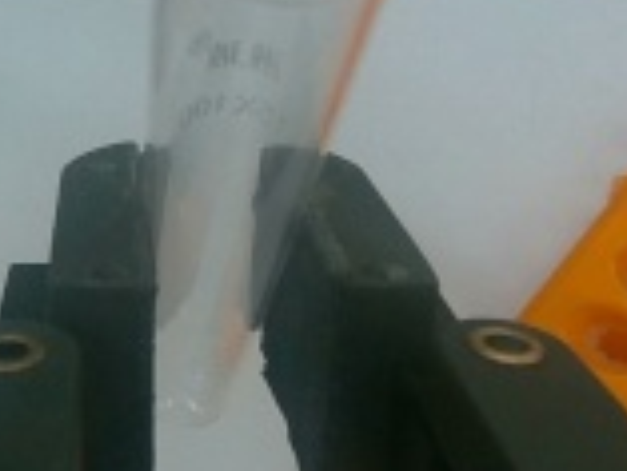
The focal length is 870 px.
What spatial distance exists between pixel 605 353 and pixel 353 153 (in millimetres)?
126

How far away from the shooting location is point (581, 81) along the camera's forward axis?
335 mm

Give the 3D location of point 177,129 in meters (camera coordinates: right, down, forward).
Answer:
(-0.012, -0.009, 0.074)

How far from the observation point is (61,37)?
347mm

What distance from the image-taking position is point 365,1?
0.063m

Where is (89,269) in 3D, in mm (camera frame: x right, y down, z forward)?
(-21, 3, 78)

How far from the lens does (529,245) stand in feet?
0.934

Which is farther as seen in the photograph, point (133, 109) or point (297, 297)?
point (133, 109)

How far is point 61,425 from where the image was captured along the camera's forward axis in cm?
6.2

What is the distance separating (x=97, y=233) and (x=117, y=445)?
20 millimetres

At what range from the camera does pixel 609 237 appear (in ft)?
0.735

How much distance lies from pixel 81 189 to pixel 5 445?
3.7 cm

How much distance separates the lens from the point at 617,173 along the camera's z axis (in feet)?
1.002

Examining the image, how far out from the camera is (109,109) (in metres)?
0.320

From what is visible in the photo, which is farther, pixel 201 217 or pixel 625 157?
pixel 625 157

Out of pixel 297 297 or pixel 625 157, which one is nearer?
pixel 297 297

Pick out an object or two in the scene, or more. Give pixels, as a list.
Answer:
- clear glass test tube [265,49]

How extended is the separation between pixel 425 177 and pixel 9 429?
25.0 cm
